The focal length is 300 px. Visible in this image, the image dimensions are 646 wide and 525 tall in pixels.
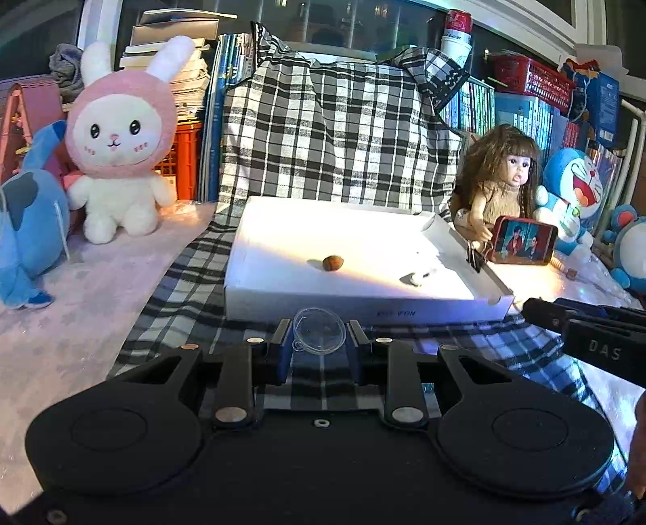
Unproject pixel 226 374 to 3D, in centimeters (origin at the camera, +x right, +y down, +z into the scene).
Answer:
(-2.6, 3.3, 7.5)

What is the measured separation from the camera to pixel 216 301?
26.5 cm

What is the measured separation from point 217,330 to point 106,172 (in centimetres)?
27.1

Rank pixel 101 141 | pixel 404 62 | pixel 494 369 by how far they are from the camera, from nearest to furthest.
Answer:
pixel 494 369 < pixel 101 141 < pixel 404 62

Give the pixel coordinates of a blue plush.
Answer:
(28, 226)

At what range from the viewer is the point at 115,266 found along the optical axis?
29.0 centimetres

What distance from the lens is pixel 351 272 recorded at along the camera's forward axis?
0.340 metres

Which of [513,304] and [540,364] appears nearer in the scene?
[540,364]

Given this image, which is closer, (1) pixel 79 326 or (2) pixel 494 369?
(2) pixel 494 369

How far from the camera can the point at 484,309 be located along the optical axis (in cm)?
27.4

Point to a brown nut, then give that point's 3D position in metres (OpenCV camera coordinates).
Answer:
(333, 263), at (0.014, 0.011, 0.331)

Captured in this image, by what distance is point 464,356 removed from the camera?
8.4 centimetres

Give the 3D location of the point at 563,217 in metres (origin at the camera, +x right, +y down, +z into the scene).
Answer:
(0.492, -0.075, 0.462)

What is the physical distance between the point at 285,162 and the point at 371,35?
1.671 ft

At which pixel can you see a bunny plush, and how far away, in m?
[121,137], 0.289 m

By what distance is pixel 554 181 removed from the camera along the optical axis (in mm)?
474

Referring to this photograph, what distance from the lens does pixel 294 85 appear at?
41.2 cm

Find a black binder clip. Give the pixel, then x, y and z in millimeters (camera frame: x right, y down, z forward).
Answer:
(475, 259), at (200, 7, 355)

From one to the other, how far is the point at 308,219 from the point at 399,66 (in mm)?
324

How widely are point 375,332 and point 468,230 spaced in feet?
1.023

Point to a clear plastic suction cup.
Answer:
(319, 331)

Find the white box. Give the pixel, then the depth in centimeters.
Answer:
(363,311), 25.5 centimeters

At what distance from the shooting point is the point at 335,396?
0.643 feet
